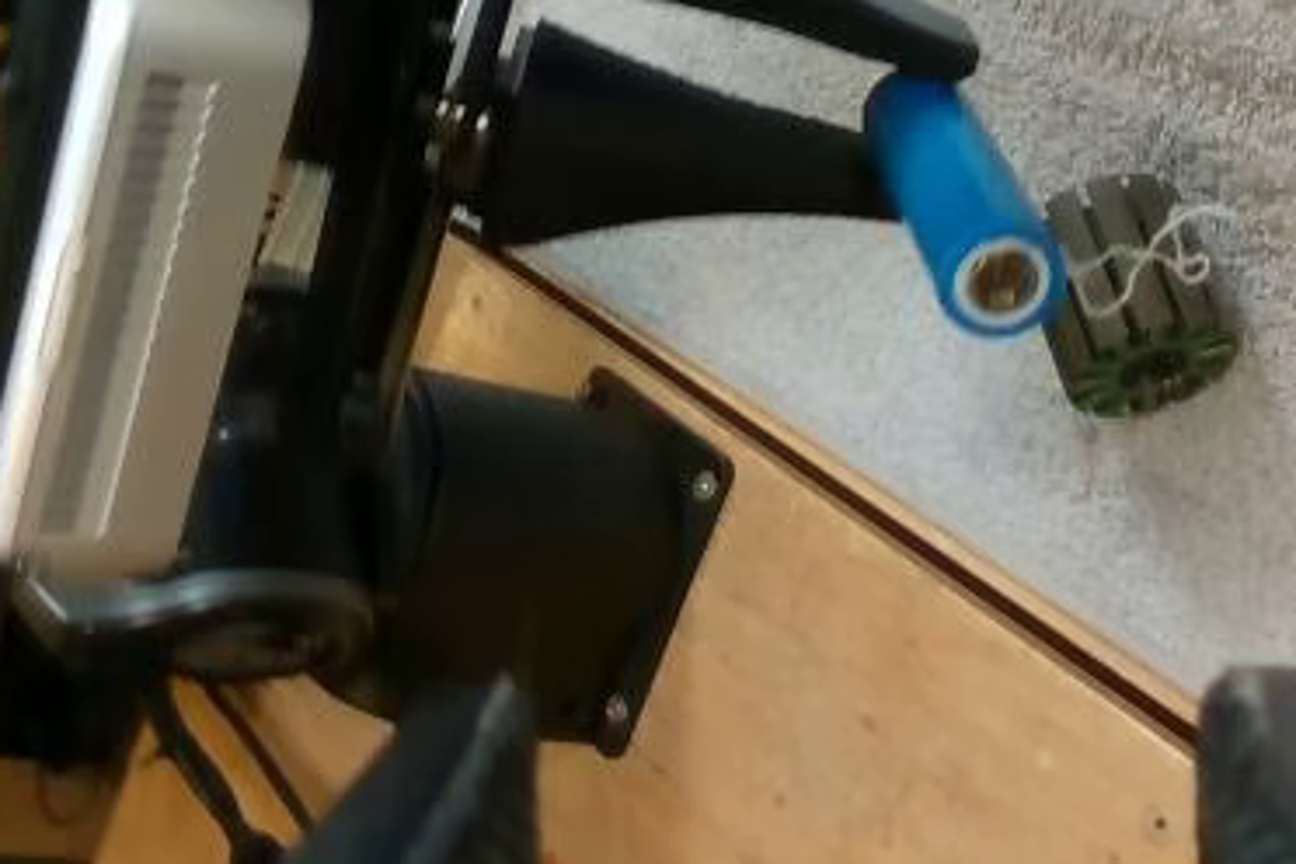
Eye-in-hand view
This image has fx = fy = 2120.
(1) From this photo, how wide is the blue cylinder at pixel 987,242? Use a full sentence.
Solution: A grasp on the blue cylinder at pixel 987,242 requires a jaw opening of about 1.8 centimetres.
